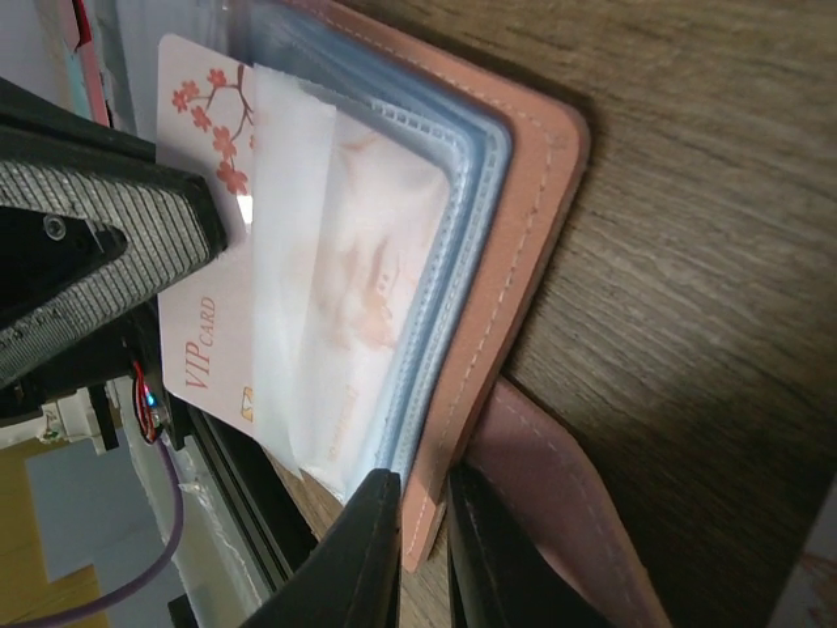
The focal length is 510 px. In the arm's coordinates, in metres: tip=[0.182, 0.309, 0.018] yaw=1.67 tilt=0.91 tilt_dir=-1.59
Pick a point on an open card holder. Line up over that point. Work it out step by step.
Open card holder: at (530, 183)
Going straight down, the gripper lands at: (435, 492)
Gap right in the image ≈ 0.018 m
Gap up in the image ≈ 0.059 m
Image right, in the arm's axes = (cos(yaw), sin(yaw)) = (cos(1.67), sin(1.67)) = (-0.099, 0.995)
Image up, in the arm's axes = (-sin(yaw), cos(yaw)) = (-0.995, -0.099)
Move = gap right × image right + gap up × image up = 0.018 × (-0.099, 0.995) + 0.059 × (-0.995, -0.099) = (-0.060, 0.012) m
New position = tip + move = (0.182, 0.309) + (-0.060, 0.012) = (0.122, 0.321) m
Length of the move = √((-0.060)² + 0.012²) = 0.061 m
Already lined up (within 0.02 m)? 0.061 ≥ 0.02, so no
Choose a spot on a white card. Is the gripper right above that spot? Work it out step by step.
White card: at (229, 315)
Going straight down, the gripper lands at: (435, 492)
Gap right in the image ≈ -0.048 m
Gap up in the image ≈ 0.026 m
Image right, in the arm's axes = (cos(yaw), sin(yaw)) = (cos(1.67), sin(1.67)) = (-0.099, 0.995)
Image up, in the arm's axes = (-sin(yaw), cos(yaw)) = (-0.995, -0.099)
Move = gap right × image right + gap up × image up = -0.048 × (-0.099, 0.995) + 0.026 × (-0.995, -0.099) = (-0.021, -0.050) m
New position = tip + move = (0.182, 0.309) + (-0.021, -0.050) = (0.161, 0.259) m
Length of the move = √((-0.021)² + (-0.050)²) = 0.054 m
Lined up (within 0.02 m)? 0.054 ≥ 0.02, so no
